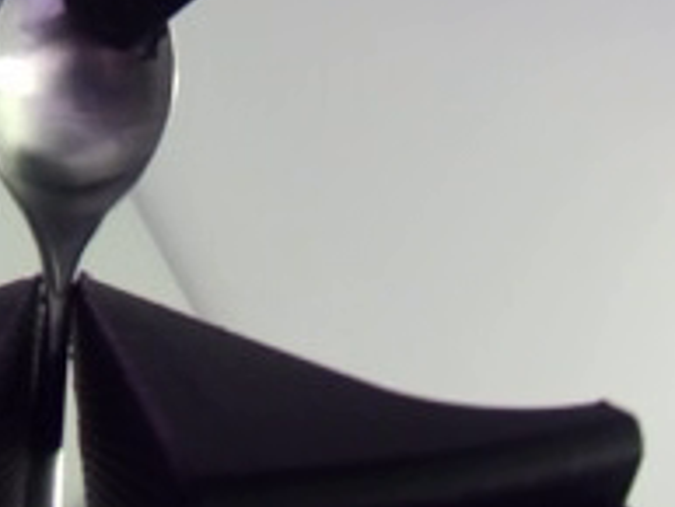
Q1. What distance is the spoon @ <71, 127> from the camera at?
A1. Depth: 10.1 cm.

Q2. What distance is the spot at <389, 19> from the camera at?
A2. Depth: 73.4 cm.

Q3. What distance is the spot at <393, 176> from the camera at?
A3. Depth: 76.6 cm.

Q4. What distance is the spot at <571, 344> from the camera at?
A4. Depth: 79.7 cm.

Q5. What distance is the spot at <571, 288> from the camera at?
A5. Depth: 78.4 cm.

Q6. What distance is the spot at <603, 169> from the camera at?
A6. Depth: 75.9 cm.

